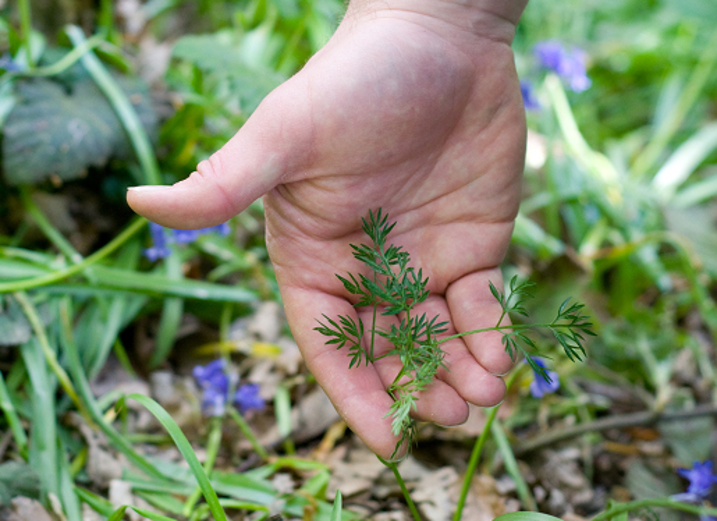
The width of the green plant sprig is 10.5 cm.
